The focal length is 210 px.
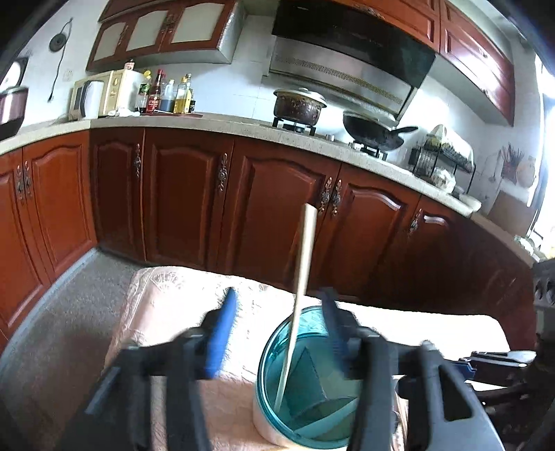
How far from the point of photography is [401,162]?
1.225 m

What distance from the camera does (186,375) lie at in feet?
0.197

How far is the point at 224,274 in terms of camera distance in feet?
3.299

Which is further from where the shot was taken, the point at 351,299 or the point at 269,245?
the point at 351,299

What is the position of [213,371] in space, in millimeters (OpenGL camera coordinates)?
(-26, -54, -72)

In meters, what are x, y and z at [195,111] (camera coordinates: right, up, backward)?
(-0.529, 0.822, -1.130)

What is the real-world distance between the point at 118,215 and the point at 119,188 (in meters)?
0.149

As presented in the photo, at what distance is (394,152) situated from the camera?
3.932 feet

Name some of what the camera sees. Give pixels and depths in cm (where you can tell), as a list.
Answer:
- teal see-through utensil holder (308, 382)
- pale pink cloth (166, 312): 25.0 cm

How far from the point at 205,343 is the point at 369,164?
804 millimetres

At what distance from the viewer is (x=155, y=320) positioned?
237 millimetres

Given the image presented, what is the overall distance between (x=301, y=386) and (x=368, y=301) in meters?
1.033

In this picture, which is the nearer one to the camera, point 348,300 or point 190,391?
point 190,391

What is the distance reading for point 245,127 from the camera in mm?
673

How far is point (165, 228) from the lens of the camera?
0.897 metres

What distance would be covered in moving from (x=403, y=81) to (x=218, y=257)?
1441mm

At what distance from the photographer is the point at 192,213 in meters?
0.858

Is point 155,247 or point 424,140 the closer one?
point 155,247
